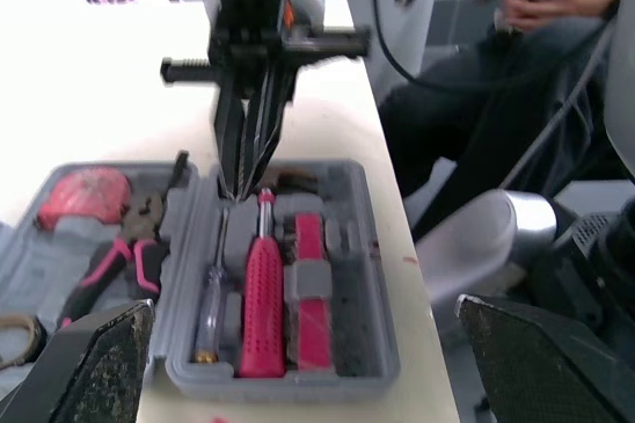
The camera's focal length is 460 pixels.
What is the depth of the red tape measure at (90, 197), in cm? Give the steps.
Real span ~ 6.3 cm
Edge pixels: (44, 202), (130, 193)
Span in the image = sqrt((130 - 44)**2 + (202 - 193)**2) = 86 px
Distance = focal length * real span / span in the image = 460 * 6.3 / 86 = 33.7 cm
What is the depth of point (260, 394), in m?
0.226
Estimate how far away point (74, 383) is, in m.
0.064
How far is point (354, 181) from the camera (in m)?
0.329
